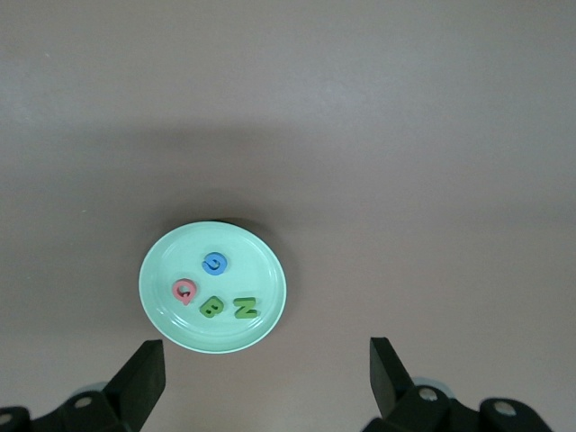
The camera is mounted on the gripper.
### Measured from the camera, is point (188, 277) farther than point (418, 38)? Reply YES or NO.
YES

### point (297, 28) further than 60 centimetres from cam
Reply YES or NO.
NO

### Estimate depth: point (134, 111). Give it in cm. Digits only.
42.9

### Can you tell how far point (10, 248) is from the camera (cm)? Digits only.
47.2

